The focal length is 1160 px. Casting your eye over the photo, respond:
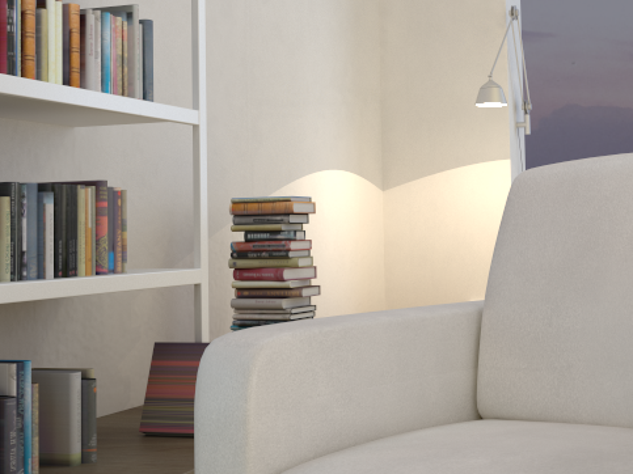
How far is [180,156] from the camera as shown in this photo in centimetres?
427

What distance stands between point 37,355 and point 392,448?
1904 mm

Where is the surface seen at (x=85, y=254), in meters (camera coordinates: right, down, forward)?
(-0.58, 0.04, 3.04)

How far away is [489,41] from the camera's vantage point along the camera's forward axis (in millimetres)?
6009

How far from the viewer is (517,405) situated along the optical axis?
2.09 meters

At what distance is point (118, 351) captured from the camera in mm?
3890

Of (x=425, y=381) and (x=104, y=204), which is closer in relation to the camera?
(x=425, y=381)

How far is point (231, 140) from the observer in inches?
183

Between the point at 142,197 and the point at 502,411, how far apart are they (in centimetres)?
217

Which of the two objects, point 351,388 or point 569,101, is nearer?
point 351,388

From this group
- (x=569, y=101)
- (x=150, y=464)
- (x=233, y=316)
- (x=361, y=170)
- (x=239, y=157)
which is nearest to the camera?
(x=150, y=464)

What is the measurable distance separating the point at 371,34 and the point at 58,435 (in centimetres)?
363

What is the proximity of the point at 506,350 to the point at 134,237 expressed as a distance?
2105 millimetres

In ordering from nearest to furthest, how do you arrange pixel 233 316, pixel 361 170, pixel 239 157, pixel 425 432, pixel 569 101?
pixel 425 432 → pixel 233 316 → pixel 239 157 → pixel 361 170 → pixel 569 101

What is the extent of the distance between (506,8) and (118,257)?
3440 millimetres

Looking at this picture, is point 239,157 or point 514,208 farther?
point 239,157

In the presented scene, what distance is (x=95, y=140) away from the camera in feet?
12.4

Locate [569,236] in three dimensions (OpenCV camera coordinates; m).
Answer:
(0.46, 0.00, 2.09)

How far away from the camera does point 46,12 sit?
9.44 ft

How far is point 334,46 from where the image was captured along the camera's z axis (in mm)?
5657

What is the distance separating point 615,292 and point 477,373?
12.9 inches

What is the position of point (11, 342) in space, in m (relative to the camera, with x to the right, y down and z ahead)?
(-0.85, 0.29, 3.39)

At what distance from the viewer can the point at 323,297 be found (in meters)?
5.47
